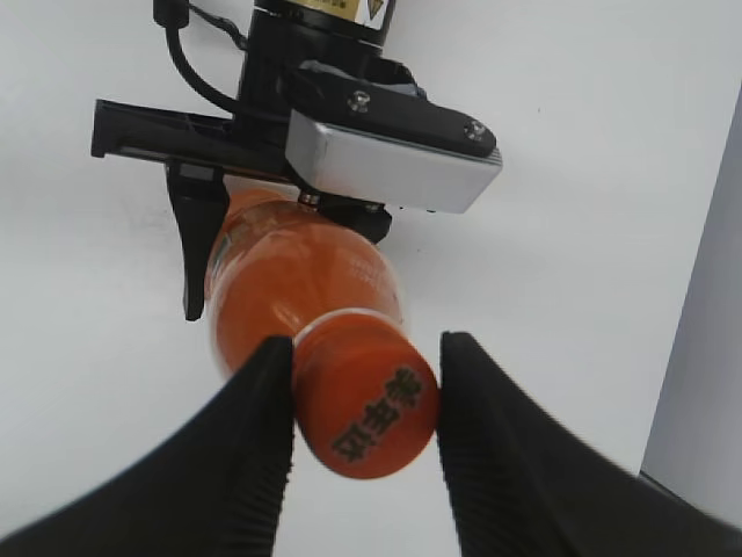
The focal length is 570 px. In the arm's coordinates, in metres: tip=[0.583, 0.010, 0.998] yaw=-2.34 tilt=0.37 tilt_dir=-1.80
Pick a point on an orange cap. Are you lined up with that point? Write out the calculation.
Orange cap: pixel (369, 413)
Spot straight below the gripper: (369, 380)
Offset right in the picture ≈ -0.004 m
Offset up in the picture ≈ -0.001 m
Picture right, in the arm's axes = (cos(yaw), sin(yaw)) = (cos(-2.34), sin(-2.34)) = (-0.696, -0.718)
Picture up, in the arm's axes = (-sin(yaw), cos(yaw)) = (0.718, -0.696)
Move = offset right × picture right + offset up × picture up = -0.004 × (-0.696, -0.718) + (-0.001) × (0.718, -0.696) = (0.002, 0.004) m
New position = tip + move = (0.583, 0.010) + (0.002, 0.004) = (0.585, 0.014) m
Distance to move = √(0.002² + 0.004²) = 0.004 m
Lined up (within 0.02 m)? 0.004 < 0.02, so yes
